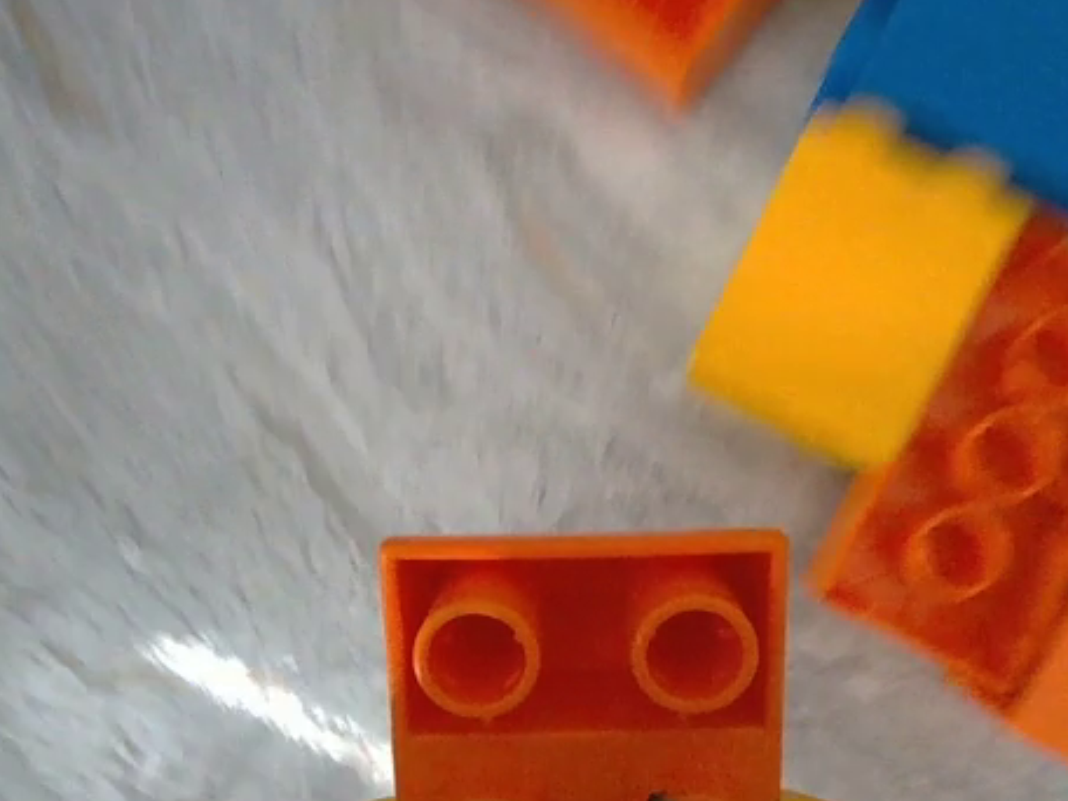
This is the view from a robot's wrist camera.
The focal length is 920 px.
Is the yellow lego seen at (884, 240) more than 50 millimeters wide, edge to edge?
No
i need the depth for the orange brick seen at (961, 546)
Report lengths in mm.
135
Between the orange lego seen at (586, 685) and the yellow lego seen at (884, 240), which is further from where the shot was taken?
yellow lego
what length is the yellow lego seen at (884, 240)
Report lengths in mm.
43
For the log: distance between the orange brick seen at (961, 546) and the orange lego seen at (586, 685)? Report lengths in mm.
85
